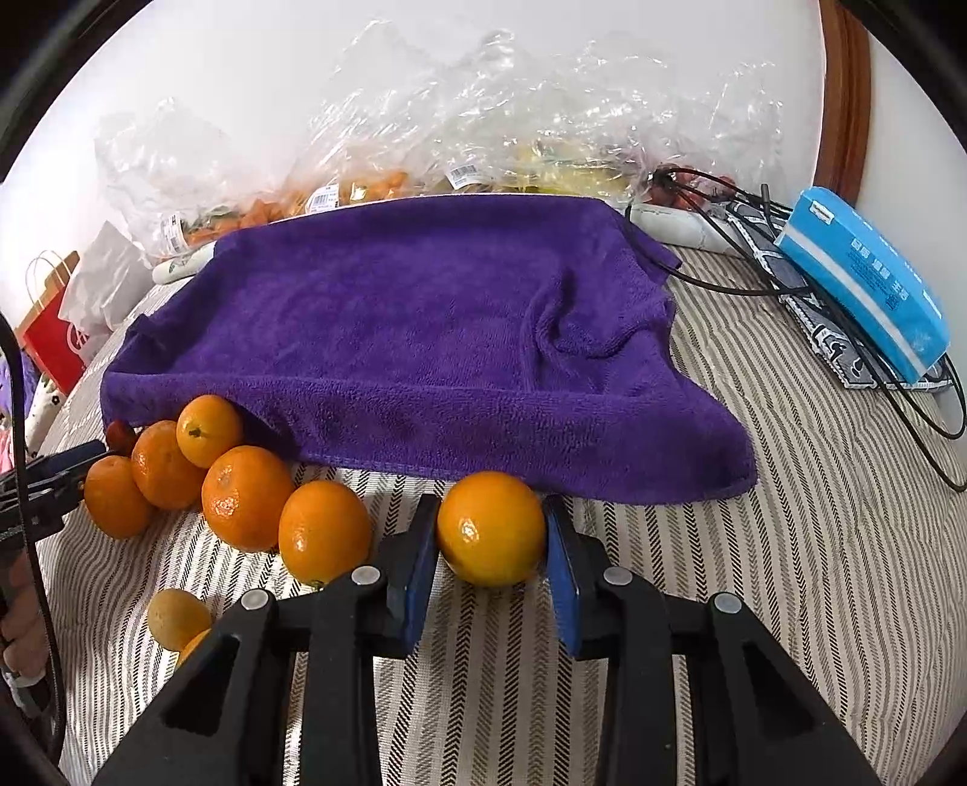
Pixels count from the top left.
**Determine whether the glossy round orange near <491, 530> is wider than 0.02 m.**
yes

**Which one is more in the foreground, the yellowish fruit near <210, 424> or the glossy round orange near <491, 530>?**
the glossy round orange

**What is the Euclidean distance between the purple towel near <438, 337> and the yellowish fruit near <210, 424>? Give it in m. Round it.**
0.12 m

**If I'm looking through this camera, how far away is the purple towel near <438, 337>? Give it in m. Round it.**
0.19 m

